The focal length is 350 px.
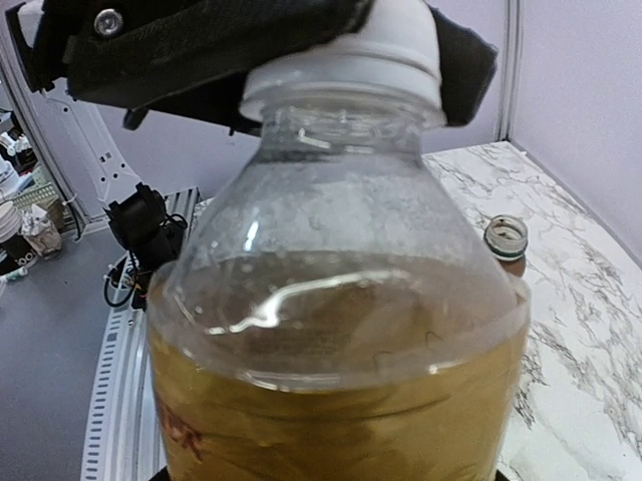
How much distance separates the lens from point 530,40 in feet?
1.772

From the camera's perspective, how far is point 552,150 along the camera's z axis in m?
0.587

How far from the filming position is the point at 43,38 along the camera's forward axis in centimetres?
6.7

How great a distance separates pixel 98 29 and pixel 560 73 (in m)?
0.730

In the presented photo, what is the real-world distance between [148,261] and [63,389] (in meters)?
0.245

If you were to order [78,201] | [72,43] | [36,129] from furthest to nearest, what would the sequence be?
[78,201], [36,129], [72,43]

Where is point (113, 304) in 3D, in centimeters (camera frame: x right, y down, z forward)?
(-32.0, 10.7, 48.9)

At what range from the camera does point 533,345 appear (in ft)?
1.121

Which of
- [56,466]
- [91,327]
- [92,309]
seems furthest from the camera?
[92,309]

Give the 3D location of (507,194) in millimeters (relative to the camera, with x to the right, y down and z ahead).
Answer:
(348, -77, 551)

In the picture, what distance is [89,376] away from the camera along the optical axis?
15.60 inches

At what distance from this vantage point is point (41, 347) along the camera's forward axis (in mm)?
441

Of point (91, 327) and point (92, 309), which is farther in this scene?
point (92, 309)

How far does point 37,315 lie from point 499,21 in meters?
1.104

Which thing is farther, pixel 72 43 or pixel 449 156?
pixel 449 156

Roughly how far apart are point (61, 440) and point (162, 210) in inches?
14.31

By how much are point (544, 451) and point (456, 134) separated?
658 millimetres

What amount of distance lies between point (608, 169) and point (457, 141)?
356mm

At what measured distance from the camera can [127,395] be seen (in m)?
0.370

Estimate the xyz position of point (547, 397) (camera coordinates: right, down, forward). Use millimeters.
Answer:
(257, 174, 291)

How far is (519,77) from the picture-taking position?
62.1 cm

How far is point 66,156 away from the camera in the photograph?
59.1cm

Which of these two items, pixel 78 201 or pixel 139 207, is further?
pixel 78 201
